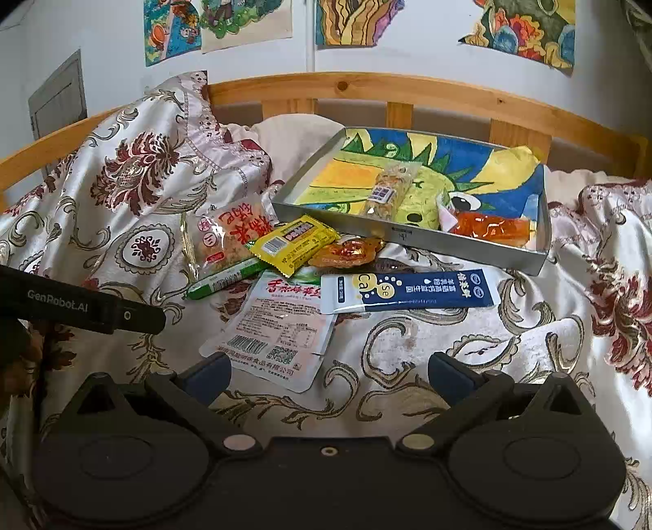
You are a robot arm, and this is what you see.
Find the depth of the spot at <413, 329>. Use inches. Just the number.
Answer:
9.5
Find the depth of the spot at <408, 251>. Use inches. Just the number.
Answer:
13.3
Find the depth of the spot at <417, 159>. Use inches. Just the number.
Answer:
18.2
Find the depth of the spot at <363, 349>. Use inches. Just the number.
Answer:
9.2
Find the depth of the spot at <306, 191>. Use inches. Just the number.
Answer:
17.8
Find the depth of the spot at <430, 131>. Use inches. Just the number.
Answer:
18.6
